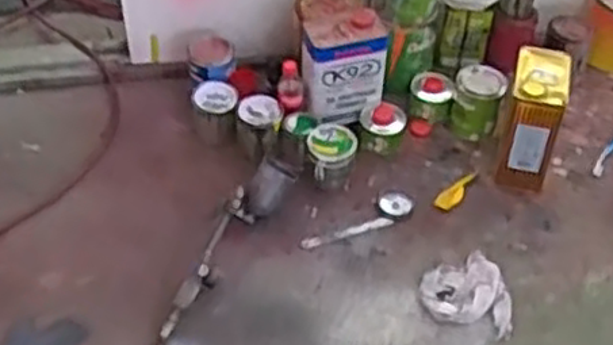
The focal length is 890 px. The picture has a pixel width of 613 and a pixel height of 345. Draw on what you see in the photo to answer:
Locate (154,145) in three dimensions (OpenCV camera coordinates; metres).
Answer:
(-0.353, -0.063, 2.071)

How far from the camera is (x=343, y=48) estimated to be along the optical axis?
6.534 ft

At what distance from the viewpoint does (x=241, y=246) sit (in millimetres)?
1828

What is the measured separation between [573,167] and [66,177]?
1.166 metres

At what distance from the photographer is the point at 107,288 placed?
70.02 inches

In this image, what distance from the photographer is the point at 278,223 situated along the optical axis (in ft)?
6.240

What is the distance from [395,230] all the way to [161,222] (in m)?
0.500

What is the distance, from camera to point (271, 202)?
1.863 m

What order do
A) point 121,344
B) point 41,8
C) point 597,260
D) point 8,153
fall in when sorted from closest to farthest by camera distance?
point 121,344 < point 597,260 < point 8,153 < point 41,8

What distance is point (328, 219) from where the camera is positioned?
76.87 inches

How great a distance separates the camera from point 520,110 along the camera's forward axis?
1.894 meters

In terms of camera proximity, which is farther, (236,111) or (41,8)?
(41,8)

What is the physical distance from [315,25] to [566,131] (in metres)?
0.661

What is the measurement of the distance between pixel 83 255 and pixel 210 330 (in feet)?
1.139

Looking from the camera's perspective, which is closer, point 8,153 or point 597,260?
point 597,260

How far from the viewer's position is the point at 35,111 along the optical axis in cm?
216.0

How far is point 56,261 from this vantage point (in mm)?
1850

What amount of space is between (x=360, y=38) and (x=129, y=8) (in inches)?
23.03

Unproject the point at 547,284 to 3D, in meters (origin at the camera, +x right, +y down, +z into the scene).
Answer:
(0.487, 0.227, 1.816)

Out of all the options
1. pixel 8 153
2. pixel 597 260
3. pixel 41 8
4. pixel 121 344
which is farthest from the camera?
pixel 41 8

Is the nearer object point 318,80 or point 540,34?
point 318,80

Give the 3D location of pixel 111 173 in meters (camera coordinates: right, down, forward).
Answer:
(-0.446, 0.003, 2.036)

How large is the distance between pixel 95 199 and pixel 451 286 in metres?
0.806
